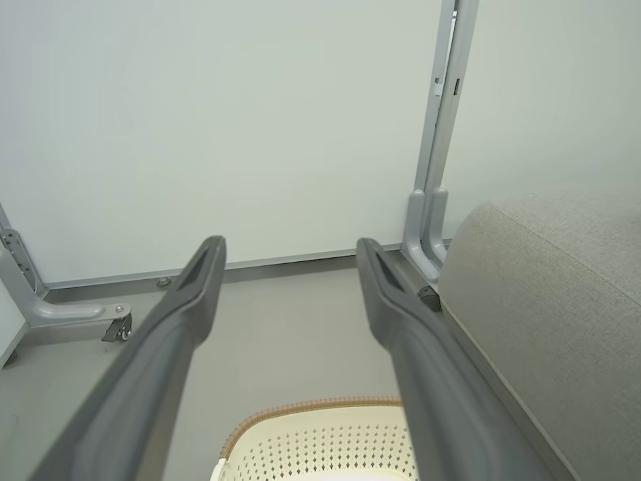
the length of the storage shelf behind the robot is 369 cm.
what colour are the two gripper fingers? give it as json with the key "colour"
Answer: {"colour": "grey"}
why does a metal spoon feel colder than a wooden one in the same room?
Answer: metal conducts heat away from your hand faster than wood does.
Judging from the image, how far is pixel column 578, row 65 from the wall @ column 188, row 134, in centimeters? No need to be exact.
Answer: 92
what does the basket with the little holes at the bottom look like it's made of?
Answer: probably plastic
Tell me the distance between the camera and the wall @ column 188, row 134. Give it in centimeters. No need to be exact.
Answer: 65
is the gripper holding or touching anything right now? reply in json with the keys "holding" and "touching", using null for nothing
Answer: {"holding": null, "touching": null}
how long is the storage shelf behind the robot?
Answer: the storage shelf behind the robot is 369 cm long.
